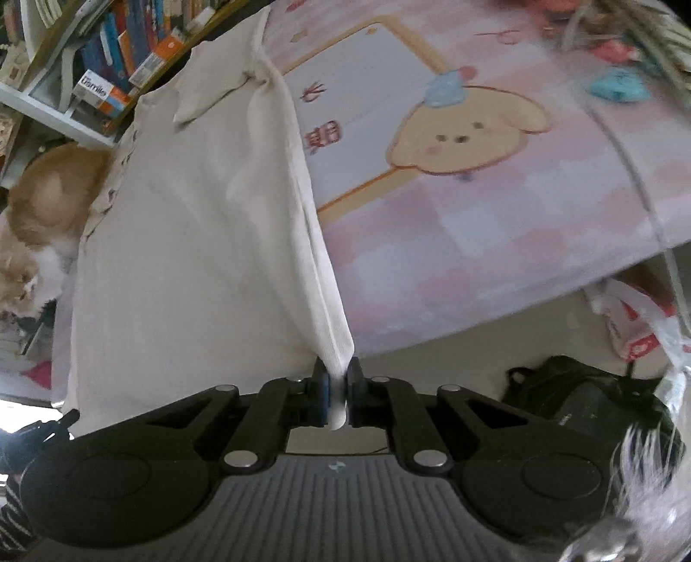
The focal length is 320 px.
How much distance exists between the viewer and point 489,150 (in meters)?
0.156

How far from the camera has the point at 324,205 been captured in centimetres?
20.3

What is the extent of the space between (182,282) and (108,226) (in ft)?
1.010

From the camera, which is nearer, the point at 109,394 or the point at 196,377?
the point at 196,377

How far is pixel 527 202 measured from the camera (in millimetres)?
140

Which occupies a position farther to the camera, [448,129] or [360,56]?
[360,56]

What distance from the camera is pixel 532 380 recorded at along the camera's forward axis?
66.5 centimetres

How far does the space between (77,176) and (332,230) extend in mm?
599

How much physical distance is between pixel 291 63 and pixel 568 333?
82.3 cm

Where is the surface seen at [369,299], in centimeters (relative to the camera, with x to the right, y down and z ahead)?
(1.9, 0.4, 17.2)

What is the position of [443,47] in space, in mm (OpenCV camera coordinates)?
(86, -191, 189)

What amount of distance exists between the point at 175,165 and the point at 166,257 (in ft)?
0.447

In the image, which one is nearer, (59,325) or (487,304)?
(487,304)

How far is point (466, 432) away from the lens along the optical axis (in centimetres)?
6.4

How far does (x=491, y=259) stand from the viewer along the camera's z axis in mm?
145

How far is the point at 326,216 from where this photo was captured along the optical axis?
7.86 inches

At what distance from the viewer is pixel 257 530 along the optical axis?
38 mm

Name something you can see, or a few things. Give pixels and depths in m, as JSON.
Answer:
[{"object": "shirt", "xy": [186, 241], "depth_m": 0.245}, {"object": "black bag", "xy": [582, 402], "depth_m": 0.534}]
